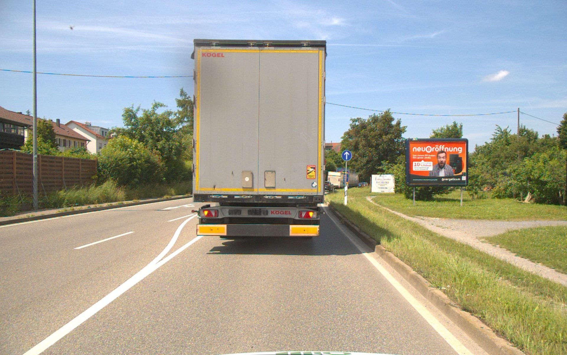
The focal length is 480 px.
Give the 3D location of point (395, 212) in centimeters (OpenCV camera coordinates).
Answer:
(552, 183, 2441)

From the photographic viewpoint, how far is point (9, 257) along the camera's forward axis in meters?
8.73

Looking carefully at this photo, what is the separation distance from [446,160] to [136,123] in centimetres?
2154

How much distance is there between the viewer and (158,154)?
3327 cm

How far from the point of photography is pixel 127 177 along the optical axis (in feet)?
88.2

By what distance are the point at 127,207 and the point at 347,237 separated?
42.5 feet

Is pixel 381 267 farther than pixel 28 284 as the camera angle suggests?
Yes

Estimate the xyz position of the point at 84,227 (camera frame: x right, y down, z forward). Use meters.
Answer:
(-5.85, 1.44, 13.71)

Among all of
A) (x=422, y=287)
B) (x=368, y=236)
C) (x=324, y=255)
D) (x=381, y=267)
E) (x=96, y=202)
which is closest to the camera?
(x=422, y=287)

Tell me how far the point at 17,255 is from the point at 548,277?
10.0 meters

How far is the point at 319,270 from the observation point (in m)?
7.76

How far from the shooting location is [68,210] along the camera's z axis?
1727 cm

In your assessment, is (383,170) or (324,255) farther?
(383,170)

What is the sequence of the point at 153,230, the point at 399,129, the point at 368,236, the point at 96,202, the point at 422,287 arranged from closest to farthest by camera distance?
the point at 422,287 → the point at 368,236 → the point at 153,230 → the point at 96,202 → the point at 399,129

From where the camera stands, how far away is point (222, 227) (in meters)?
9.28

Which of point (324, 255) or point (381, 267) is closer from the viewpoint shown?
point (381, 267)

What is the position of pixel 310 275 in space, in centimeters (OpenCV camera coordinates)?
(34, 149, 738)

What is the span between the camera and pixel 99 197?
22020 mm

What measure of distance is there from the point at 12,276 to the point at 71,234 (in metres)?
5.25

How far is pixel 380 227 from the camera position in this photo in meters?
12.5

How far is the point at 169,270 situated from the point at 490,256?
764 cm

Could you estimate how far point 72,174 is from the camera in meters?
21.9

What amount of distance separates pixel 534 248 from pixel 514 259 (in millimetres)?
1121
